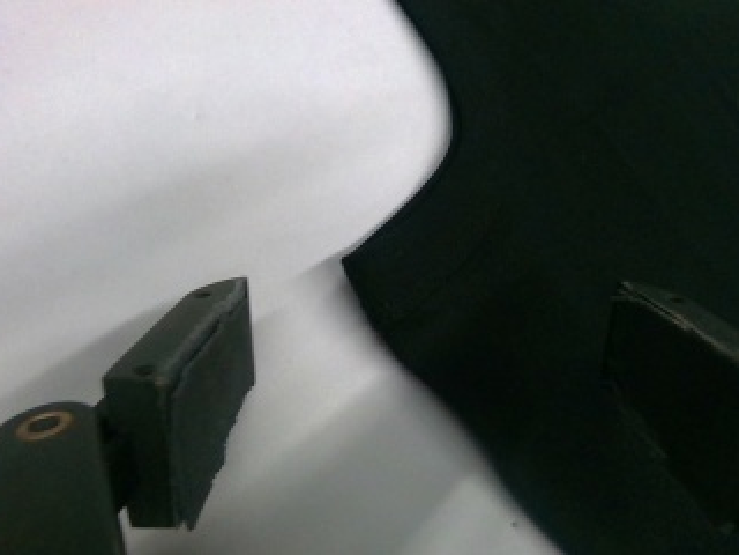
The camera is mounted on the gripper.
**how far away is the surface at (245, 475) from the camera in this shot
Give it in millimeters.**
I'd say 97 mm.

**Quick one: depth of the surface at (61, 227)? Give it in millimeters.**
Looks like 109 mm.

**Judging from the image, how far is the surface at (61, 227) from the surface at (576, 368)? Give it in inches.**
Best guess: 4.8 in.

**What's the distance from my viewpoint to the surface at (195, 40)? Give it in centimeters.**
Estimated at 14.1 cm.

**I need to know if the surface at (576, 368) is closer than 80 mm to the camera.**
No.

